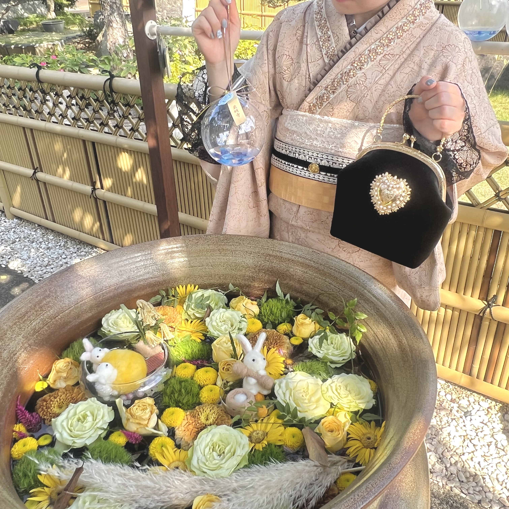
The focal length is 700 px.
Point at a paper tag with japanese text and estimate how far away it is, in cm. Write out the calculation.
Location: (236, 109)
Endpoints: (230, 92), (239, 124)
Apparent size = √((239 - 230)² + (124 - 92)²) = 33 px
Real size ≈ 4.8 cm
Depth = focal length · real size / apparent size = 700 · 4.8 / 33 = 101.8 cm
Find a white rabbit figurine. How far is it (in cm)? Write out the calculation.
Location: (254, 363)
Endpoints: (245, 336), (257, 393)
Apparent size = √((257 - 245)² + (393 - 336)²) = 58 px
Real size ≈ 8.0 cm
Depth = focal length · real size / apparent size = 700 · 8.0 / 58 = 96.6 cm
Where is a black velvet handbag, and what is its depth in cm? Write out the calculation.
Location: (393, 200)
Endpoints: (393, 260), (394, 101)
Apparent size = √((394 - 393)² + (260 - 101)²) = 159 px
Real size ≈ 22.5 cm
Depth = focal length · real size / apparent size = 700 · 22.5 / 159 = 99.1 cm
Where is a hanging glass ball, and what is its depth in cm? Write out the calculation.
Location: (232, 134)
Endpoints: (217, 100), (247, 162)
Apparent size = √((247 - 217)² + (162 - 100)²) = 69 px
Real size ≈ 10.1 cm
Depth = focal length · real size / apparent size = 700 · 10.1 / 69 = 102.5 cm
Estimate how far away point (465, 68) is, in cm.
98.4
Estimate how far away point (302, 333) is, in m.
1.038
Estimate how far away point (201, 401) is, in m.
0.952
